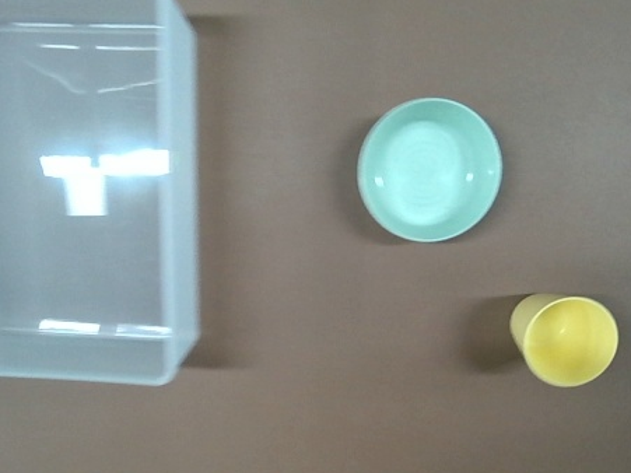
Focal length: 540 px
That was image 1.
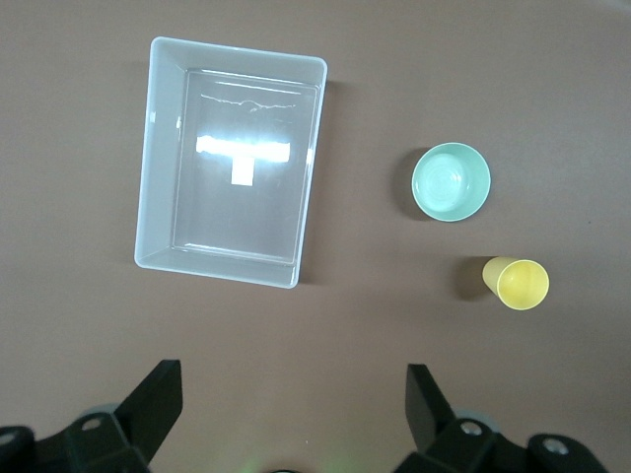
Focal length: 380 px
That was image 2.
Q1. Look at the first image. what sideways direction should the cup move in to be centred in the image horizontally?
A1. left

